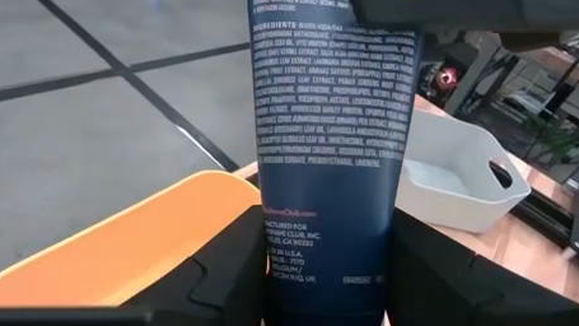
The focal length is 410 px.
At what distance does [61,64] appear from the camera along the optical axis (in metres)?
1.923

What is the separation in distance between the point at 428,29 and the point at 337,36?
0.020 m

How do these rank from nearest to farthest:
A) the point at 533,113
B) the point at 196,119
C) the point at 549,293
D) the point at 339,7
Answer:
1. the point at 549,293
2. the point at 339,7
3. the point at 196,119
4. the point at 533,113

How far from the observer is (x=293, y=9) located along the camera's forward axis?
0.085 metres

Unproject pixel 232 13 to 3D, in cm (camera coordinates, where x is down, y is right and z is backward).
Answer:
(-113.5, -43.5, -307.5)

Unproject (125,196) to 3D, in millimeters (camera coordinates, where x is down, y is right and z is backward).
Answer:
(119, -584, -1464)

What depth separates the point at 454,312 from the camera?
6.6 cm

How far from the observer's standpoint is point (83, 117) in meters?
1.699

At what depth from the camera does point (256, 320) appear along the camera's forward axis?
8.7 centimetres

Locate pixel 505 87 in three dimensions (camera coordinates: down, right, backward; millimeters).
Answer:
(-524, 1495, -2830)

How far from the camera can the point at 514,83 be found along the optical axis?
2.812m

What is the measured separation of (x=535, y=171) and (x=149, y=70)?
1.889 metres

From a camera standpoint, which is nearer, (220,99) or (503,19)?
(503,19)

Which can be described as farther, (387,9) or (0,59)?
(0,59)

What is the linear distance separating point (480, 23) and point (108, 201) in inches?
59.25

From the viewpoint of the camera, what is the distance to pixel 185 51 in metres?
2.399

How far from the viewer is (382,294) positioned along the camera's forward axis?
0.095 metres

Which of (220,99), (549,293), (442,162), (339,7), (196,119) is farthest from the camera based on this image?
(220,99)

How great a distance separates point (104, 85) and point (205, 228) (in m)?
1.783

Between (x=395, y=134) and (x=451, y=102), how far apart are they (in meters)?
1.952

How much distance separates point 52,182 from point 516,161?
4.575ft

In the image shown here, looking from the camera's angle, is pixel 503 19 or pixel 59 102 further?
pixel 59 102

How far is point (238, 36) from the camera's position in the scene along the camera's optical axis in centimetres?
281.4
